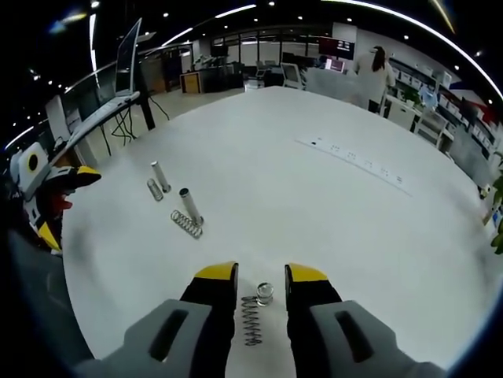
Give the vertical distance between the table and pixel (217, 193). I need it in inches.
0.0 inches

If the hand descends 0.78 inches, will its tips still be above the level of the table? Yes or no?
yes

